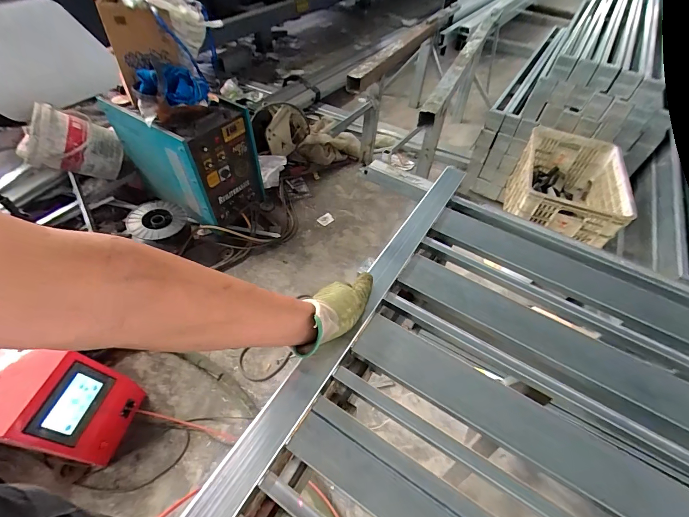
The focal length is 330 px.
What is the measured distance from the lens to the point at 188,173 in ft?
4.724

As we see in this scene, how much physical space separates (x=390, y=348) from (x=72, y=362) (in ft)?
3.533

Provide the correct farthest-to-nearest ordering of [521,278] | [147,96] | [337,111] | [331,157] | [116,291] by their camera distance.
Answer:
[337,111] > [331,157] > [147,96] > [521,278] > [116,291]

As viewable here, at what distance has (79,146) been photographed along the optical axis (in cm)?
165.9

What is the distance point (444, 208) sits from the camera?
72.9 cm

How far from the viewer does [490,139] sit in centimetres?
176.3

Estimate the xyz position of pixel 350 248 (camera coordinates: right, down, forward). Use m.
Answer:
(0.035, -0.054, 1.868)

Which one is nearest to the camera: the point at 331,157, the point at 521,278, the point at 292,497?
the point at 292,497

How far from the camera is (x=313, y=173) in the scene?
235.4cm

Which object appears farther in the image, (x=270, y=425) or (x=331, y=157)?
(x=331, y=157)

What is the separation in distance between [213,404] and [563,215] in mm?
1476

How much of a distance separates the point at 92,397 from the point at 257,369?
54.1 cm

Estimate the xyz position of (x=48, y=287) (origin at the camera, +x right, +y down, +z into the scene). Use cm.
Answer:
(-21.2, 2.1, 23.7)

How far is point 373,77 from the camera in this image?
1.696m

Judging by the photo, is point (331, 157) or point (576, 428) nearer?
point (576, 428)

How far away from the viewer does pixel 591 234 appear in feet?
3.851

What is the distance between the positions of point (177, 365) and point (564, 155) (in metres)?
1.908

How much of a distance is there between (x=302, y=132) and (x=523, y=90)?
137.1 centimetres

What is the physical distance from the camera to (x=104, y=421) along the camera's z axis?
42.78 inches

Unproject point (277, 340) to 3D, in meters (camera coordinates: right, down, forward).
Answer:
(-0.089, 0.109, 0.440)

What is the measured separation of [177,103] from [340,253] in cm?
102.8

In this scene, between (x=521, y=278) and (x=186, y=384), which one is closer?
(x=521, y=278)

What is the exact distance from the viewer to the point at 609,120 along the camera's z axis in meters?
1.452
